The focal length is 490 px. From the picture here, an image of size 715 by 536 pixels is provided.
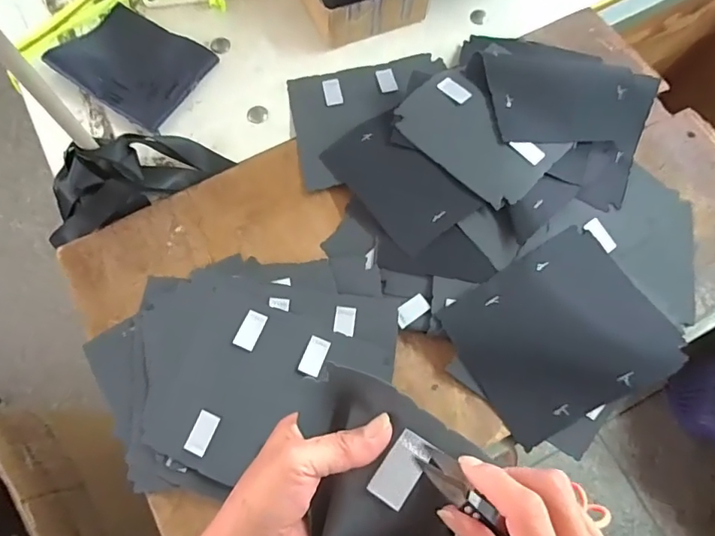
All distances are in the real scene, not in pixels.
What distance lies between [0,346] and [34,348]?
83 mm

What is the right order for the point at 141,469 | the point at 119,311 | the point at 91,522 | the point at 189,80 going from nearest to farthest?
1. the point at 141,469
2. the point at 119,311
3. the point at 189,80
4. the point at 91,522

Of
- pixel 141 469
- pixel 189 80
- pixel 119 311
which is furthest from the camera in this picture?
pixel 189 80

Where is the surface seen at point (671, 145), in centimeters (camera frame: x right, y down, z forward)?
(38.3, -15.0, 59.2)

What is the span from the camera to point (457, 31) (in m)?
0.638

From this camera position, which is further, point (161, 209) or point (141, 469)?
point (161, 209)

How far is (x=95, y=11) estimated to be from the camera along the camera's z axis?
0.634 metres

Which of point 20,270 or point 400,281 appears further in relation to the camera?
point 20,270

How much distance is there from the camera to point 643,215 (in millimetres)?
552

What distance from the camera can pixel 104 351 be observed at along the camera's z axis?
50.1cm

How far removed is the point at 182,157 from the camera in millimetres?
551

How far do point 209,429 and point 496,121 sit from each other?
434mm

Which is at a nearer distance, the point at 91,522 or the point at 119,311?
the point at 119,311

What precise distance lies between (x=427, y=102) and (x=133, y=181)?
336mm

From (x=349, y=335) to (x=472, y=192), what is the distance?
0.652 feet

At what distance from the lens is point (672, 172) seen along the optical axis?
58.0 centimetres

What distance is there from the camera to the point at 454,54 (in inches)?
24.55

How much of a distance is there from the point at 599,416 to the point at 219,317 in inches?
15.45

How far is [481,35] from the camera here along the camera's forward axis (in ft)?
2.107

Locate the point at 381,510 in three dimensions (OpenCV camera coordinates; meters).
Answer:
(0.012, 0.124, 0.249)

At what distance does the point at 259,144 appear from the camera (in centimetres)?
58.7

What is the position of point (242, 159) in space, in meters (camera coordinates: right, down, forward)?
(-0.137, -0.129, 0.577)

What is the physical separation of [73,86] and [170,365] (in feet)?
1.255
